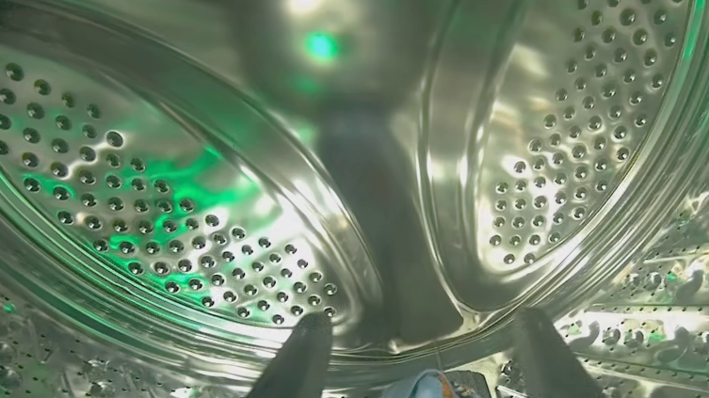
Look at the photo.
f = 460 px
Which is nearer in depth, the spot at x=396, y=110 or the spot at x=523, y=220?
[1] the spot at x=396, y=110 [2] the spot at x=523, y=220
1
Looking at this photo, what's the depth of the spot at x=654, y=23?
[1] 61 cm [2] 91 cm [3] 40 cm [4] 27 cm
4
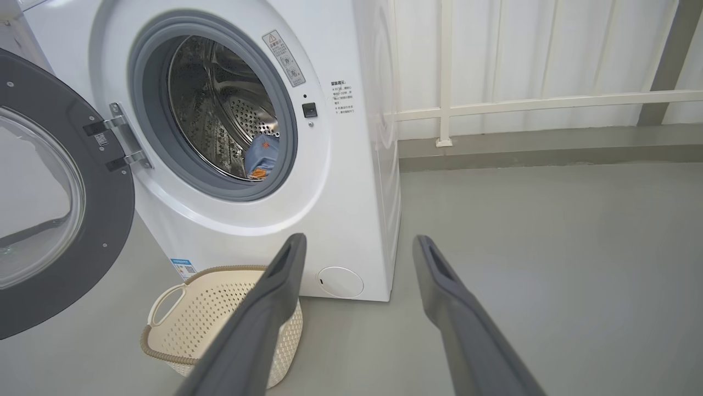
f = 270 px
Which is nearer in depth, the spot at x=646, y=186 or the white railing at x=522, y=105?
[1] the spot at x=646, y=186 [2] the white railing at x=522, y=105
1
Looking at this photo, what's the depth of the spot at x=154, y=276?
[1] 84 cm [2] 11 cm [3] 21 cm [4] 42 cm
1
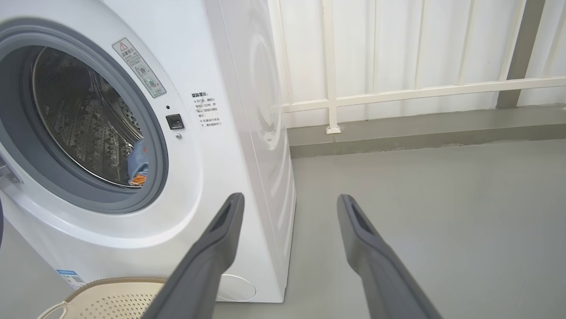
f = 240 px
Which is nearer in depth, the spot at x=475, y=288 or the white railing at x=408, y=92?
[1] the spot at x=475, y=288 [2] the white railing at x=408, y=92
1
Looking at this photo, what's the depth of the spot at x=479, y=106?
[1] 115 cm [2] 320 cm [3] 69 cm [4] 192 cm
1
